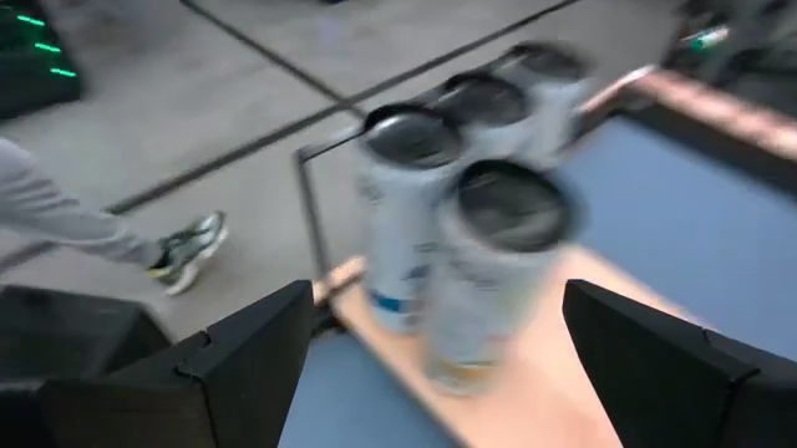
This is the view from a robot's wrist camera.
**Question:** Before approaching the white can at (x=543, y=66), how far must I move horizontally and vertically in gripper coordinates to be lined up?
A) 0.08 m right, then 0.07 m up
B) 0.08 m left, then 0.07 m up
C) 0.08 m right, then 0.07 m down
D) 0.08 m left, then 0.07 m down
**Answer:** A

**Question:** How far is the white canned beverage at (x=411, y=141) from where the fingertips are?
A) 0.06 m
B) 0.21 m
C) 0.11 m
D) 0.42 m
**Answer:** C

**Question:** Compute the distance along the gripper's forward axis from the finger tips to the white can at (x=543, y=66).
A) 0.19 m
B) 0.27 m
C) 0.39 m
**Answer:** A

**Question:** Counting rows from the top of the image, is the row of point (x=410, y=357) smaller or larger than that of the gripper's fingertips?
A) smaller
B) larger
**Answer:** B

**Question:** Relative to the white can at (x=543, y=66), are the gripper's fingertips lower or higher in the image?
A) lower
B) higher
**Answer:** A

